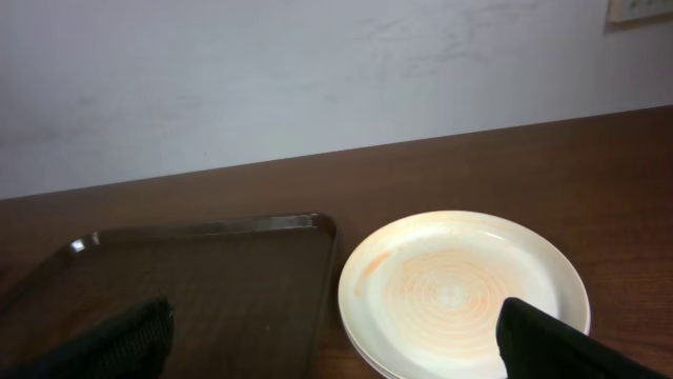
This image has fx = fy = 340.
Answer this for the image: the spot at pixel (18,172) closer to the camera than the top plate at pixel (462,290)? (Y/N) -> N
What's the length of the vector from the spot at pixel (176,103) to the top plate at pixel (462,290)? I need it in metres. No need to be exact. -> 0.57 metres
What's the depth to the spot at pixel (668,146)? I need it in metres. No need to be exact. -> 0.44 metres
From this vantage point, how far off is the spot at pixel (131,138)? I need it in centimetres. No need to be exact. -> 66 centimetres
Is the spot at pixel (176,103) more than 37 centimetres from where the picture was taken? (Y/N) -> Y
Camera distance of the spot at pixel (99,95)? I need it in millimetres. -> 625 millimetres
